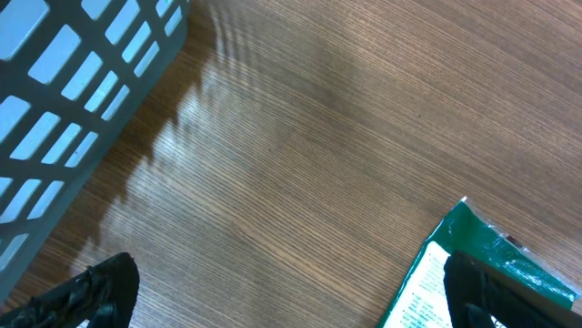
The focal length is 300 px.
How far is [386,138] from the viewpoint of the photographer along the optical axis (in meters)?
0.266

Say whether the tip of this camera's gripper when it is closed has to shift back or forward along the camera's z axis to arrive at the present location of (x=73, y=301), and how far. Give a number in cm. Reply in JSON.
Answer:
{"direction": "back", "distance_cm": 2.7}

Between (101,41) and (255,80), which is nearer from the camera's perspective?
(101,41)

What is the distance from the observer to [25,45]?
0.115 m

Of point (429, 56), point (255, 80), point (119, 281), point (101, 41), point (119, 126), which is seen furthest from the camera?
point (429, 56)

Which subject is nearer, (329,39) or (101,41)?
(101,41)

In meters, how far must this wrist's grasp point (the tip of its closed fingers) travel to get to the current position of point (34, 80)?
0.134

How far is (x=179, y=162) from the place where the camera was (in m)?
0.244

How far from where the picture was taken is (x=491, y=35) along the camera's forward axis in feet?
0.969

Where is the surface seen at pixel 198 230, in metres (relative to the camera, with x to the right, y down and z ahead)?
(-0.075, 0.053, 0.237)

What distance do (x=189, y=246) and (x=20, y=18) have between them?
0.570 ft

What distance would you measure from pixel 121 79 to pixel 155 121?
0.215ft

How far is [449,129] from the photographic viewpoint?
10.76 inches

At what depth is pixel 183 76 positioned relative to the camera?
25.7 centimetres

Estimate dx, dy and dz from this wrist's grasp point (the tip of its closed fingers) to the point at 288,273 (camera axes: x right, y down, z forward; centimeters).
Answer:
(-0.2, 5.4, 14.3)

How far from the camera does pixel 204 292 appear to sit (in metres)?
0.229

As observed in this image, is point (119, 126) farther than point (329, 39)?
No

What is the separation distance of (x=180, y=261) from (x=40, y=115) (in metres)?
0.139

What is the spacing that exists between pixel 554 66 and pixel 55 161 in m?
0.434

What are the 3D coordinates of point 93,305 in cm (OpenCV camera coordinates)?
(-4.9, 3.5, 7.2)

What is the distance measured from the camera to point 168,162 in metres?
0.243

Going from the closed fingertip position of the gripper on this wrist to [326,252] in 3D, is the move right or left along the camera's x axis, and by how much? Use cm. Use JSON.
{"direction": "right", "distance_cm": 2.9}

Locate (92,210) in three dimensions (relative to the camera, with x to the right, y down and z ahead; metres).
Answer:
(-0.158, 0.036, 0.231)

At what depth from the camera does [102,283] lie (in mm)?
76

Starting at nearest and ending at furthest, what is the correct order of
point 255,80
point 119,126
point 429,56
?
point 119,126 → point 255,80 → point 429,56

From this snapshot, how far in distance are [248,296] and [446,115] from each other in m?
0.237

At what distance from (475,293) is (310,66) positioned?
231 mm
